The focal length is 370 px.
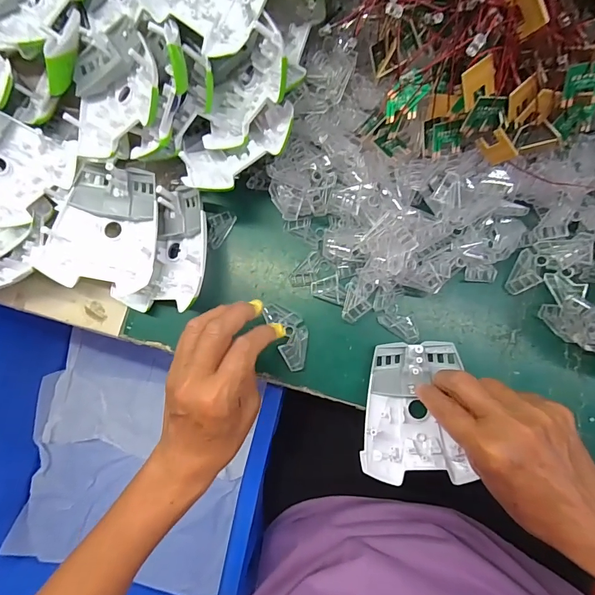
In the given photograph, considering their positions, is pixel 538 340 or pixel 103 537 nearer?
pixel 103 537

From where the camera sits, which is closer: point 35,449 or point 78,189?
point 78,189

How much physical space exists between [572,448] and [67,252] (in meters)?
0.41

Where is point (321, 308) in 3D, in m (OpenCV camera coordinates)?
(0.022, 0.010, 0.341)

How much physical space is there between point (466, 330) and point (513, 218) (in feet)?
0.35

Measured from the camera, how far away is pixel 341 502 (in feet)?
1.35

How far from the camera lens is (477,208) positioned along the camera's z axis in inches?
12.42

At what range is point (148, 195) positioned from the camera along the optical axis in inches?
13.29

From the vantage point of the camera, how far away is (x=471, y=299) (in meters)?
0.33

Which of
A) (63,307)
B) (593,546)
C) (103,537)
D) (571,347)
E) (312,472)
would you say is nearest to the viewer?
(593,546)

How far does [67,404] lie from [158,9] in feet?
2.31

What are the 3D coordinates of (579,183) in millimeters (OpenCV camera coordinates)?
(228, -92, 302)

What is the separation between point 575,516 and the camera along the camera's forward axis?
224 mm

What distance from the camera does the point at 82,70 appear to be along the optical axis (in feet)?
1.10

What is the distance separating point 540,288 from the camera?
323mm

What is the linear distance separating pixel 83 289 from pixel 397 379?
0.30m

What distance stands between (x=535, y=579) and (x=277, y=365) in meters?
0.31

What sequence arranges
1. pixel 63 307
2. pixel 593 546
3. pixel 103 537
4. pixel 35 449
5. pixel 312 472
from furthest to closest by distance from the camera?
pixel 35 449 → pixel 312 472 → pixel 63 307 → pixel 103 537 → pixel 593 546

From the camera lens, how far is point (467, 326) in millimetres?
330

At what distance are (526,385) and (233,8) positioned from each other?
390 mm

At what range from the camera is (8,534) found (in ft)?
2.25

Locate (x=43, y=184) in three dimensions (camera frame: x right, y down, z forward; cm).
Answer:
(-23.4, -10.4, 34.5)

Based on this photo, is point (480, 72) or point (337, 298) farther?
point (337, 298)
